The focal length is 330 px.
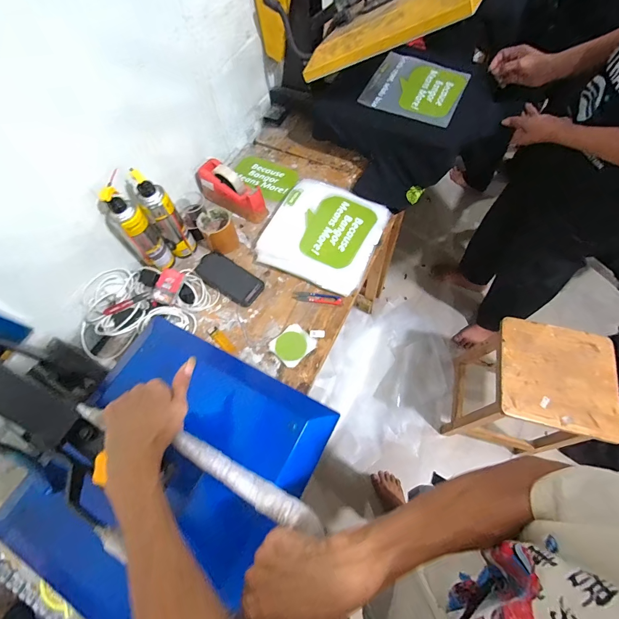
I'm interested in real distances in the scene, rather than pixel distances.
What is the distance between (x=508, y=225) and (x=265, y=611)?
115.4 centimetres

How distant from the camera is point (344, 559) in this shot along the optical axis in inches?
11.18

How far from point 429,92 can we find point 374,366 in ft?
3.175

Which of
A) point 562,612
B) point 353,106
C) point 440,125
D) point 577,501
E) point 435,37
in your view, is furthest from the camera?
point 435,37

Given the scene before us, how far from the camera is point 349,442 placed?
1.296 metres

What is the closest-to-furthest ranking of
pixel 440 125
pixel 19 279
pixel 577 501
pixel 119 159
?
pixel 577 501 → pixel 19 279 → pixel 119 159 → pixel 440 125

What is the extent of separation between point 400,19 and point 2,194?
0.798 m

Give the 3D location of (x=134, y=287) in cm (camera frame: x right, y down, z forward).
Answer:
(-42.6, -5.5, 79.7)

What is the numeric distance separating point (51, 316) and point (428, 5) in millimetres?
949

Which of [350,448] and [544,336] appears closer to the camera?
[544,336]

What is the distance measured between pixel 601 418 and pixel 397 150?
87.5 cm

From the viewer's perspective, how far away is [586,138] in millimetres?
673

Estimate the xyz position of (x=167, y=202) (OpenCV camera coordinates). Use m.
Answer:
(-0.311, -0.235, 0.715)

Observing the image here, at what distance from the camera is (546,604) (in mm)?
219

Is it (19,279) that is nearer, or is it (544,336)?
(19,279)

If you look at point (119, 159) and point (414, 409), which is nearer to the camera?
point (119, 159)

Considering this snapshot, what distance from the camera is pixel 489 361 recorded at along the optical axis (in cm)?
126.2

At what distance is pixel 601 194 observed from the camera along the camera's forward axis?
103.9 centimetres

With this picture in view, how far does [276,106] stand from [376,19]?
440mm

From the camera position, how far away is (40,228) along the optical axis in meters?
0.634

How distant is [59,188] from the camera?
2.103 ft

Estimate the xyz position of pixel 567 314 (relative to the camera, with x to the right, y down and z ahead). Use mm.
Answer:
(1104, 23, 1402)

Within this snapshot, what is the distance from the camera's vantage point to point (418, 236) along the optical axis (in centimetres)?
177.0
